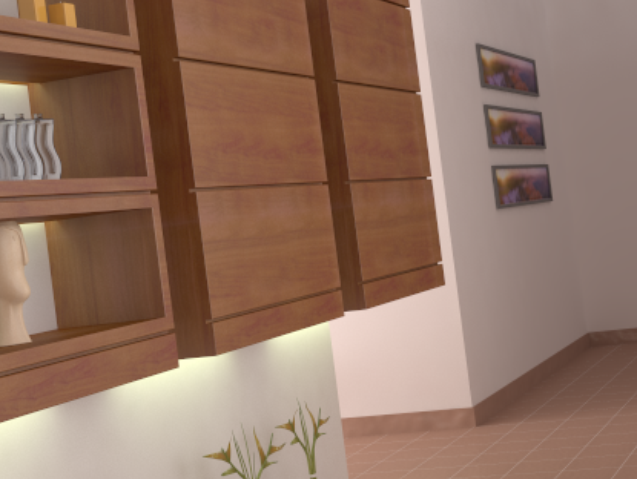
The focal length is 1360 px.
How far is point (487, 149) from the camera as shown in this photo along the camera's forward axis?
7.63 m

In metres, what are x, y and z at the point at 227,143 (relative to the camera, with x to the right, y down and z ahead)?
(-0.24, -0.26, 3.75)

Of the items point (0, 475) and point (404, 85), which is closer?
point (0, 475)

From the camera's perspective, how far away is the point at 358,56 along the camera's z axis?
478cm

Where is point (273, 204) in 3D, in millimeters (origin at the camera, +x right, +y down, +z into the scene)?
(-126, -101, 3985)

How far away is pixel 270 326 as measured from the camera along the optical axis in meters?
3.88

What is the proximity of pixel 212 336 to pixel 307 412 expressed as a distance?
1.46 m

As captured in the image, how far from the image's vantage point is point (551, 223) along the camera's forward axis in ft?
29.2

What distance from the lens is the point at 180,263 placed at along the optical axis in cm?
358

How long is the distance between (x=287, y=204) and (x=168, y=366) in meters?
0.90

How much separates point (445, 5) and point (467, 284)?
4.92 feet

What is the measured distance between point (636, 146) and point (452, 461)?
410 cm

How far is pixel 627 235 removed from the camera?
9418 mm

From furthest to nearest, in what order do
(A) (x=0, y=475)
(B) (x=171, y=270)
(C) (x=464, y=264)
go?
(C) (x=464, y=264) → (B) (x=171, y=270) → (A) (x=0, y=475)

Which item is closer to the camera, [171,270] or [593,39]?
[171,270]

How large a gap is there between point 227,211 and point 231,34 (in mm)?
517

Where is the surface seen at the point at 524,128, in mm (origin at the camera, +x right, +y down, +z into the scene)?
(1293, -700, 8475)

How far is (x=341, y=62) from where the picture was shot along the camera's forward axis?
15.2 ft

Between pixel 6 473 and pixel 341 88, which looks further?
pixel 341 88

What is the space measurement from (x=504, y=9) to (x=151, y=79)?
515cm

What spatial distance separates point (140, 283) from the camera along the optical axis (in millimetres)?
3363

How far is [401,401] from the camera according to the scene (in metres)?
6.94

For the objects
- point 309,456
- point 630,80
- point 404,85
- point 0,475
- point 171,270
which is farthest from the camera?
point 630,80
